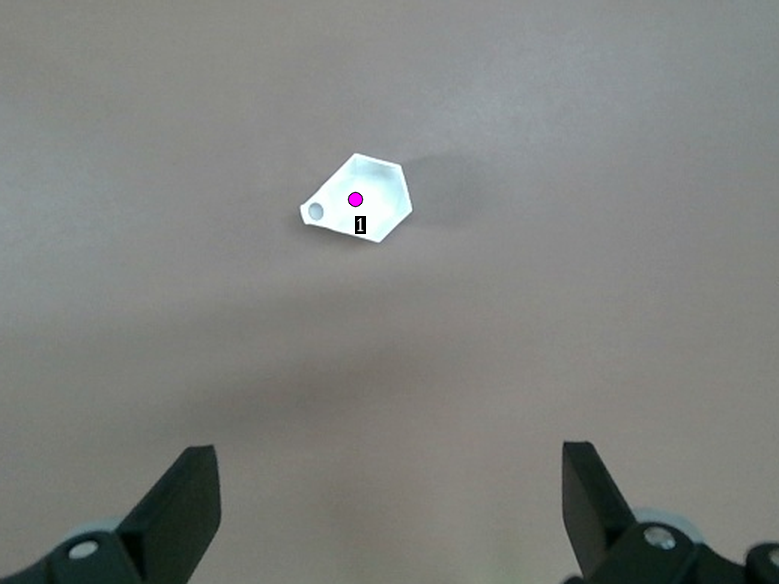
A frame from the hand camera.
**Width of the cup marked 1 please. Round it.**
It measures about 9 cm.

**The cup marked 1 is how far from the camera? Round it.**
Approximately 58 cm.

